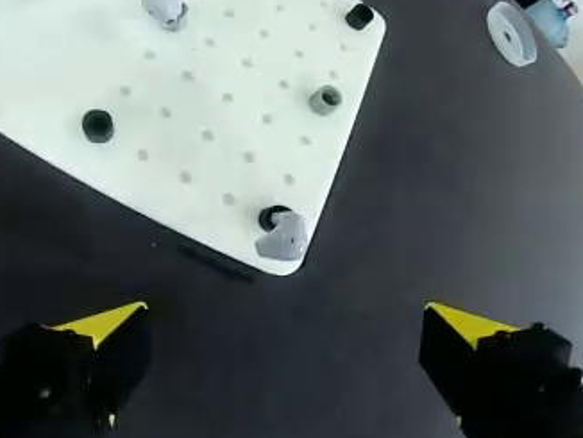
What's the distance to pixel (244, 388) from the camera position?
15.5 cm
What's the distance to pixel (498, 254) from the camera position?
22.9 cm
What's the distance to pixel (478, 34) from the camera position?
24.9 cm
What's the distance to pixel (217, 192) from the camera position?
15.1 cm
